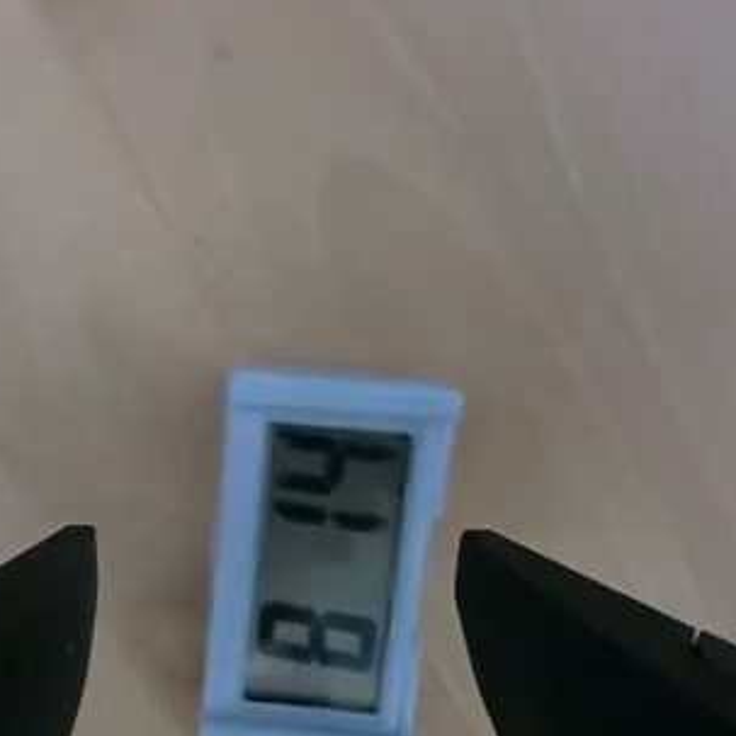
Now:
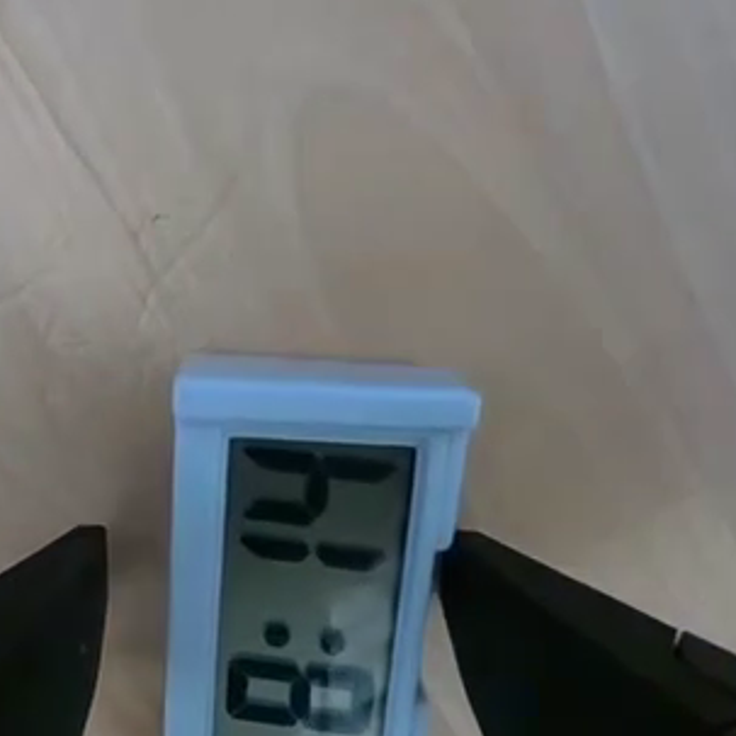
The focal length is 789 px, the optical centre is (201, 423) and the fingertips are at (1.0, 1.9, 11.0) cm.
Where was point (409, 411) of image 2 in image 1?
[407, 404]
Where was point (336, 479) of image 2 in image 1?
[350, 459]
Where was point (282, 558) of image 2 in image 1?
[306, 521]
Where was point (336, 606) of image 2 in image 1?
[347, 562]
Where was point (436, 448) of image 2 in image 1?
[428, 434]
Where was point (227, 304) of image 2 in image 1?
[265, 320]
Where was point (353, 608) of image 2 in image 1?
[361, 565]
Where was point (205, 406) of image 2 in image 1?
[250, 397]
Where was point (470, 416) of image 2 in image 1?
[454, 410]
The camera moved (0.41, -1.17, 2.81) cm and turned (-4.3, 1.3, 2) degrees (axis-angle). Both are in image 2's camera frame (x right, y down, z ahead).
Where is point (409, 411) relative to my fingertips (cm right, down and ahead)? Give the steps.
In image 1: (407, 404)
Lens distortion: small
With the camera's turn undone = (407, 404) rotated by (4.3, -1.3, -2) degrees = (387, 338)
Shift in y = 338 − 411 = -73 px
Pixels from centre = 338 − 423 = -85 px
Depth = (focal length × move down − pixels from centre × move ahead) / shift = (789 × (-1.17) − (-85) × 2.81) / (-73) = (-923.13 − (-238.85)) / (-73) = -684.28 / (-73) = 9.4 cm
Right of the camera = (x − centre x) × depth / focal length = (409 − 201) × 9.4 / 789 = 2.5 cm
Down from the camera = (y − centre y) × depth / focal length = (411 − 423) × 9.4 / 789 = -0.1 cm
From the fingertips = (right, down, depth) − fingertips = (2.5, -0.1, 9.4) − (1.0, 1.9, 11.0) = (1.5, -2.0, -1.6) cm
Between the fingers? no
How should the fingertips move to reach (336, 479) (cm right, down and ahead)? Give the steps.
In image 1: (350, 459)
Lens distortion: small
With the camera's turn undone = (350, 459) rotated by (4.3, -1.3, -2) degrees = (332, 395)
Shift in y = 395 − 479 = -84 px
Pixels from centre = 395 − 423 = -28 px
Depth = (focal length × move down − pixels from centre × move ahead) / shift = (789 × (-1.17) − (-28) × 2.81) / (-84) = (-923.13 − (-78.68)) / (-84) = -844.45 / (-84) = 10.1 cm
Right of the camera = (x − centre x) × depth / focal length = (336 − 201) × 10.1 / 789 = 1.7 cm
Down from the camera = (y − centre y) × depth / focal length = (479 − 423) × 10.1 / 789 = 0.7 cm
From the fingertips = (right, down, depth) − fingertips = (1.7, 0.7, 10.1) − (1.0, 1.9, 11.0) = (0.7, -1.2, -0.9) cm
Between the fingers? maybe
